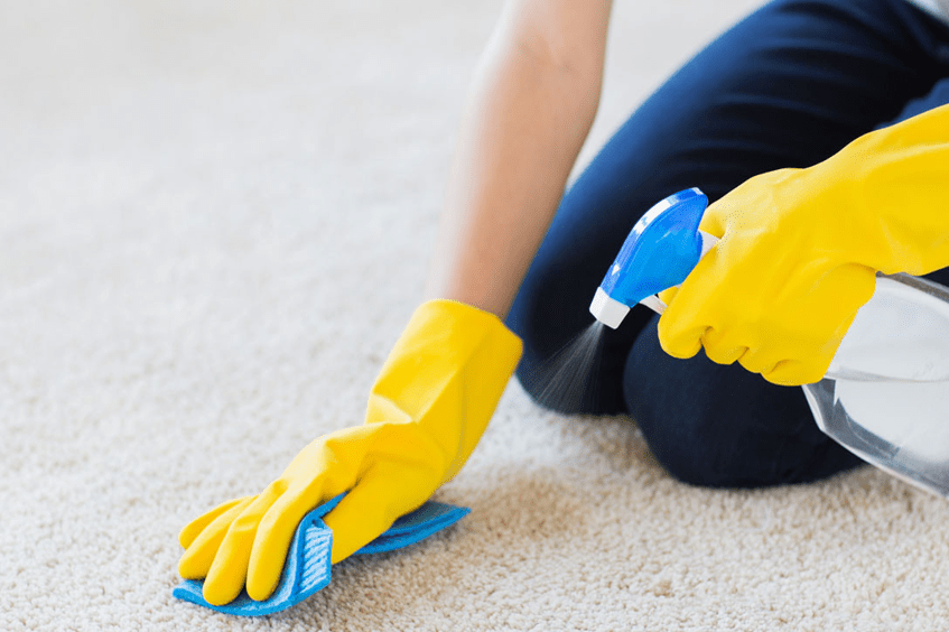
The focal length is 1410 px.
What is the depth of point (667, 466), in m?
0.940
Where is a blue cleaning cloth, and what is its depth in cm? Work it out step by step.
Pixel: (317, 557)
Endpoints: (180, 600), (467, 508)
Size in pixels = √((467 − 180)² + (600 − 508)²) = 301 px
True size ≈ 17.1 cm
Distance from the camera = focal length × true size ÷ size in pixels = 1410 × 17.1 ÷ 301 = 80.1 cm
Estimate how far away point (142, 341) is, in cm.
109.8
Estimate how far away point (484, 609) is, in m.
0.828
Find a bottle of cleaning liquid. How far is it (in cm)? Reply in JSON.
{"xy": [886, 363], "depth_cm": 87.3}
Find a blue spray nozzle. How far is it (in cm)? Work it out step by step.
Pixel: (652, 256)
Endpoints: (599, 319), (704, 194)
Size in pixels = √((704 − 599)² + (319 − 194)²) = 163 px
True size ≈ 8.4 cm
Distance from the camera = focal length × true size ÷ size in pixels = 1410 × 8.4 ÷ 163 = 72.7 cm
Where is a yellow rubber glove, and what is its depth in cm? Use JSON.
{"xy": [847, 238], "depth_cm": 73.2}
